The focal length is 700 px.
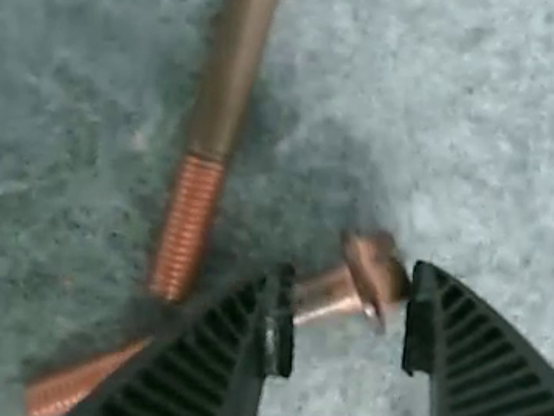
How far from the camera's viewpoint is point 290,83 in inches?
5.57

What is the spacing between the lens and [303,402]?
0.14 meters

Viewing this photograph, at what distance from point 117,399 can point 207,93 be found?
6.6 centimetres

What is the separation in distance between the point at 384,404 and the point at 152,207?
0.06m

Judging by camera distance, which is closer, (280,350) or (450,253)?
(280,350)

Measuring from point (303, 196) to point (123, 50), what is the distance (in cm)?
4.7

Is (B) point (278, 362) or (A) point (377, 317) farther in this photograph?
(A) point (377, 317)

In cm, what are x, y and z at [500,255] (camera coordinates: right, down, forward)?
(4.5, 1.0, 13.8)

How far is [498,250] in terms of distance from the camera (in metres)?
0.14

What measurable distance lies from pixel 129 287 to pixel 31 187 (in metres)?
0.03

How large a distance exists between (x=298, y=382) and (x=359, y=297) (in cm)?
2.1

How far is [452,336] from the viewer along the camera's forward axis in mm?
103

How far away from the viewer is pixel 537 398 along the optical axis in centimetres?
8.8

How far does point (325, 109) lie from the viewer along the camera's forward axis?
0.14 m

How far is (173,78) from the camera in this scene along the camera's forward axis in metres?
0.14

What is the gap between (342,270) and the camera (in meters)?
0.14

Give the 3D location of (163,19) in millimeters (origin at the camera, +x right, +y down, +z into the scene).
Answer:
(-23, -38, 143)

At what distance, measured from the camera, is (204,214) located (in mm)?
136

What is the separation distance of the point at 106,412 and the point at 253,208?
6.2 centimetres

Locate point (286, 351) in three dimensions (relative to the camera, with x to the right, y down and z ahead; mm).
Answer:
(2, 23, 115)
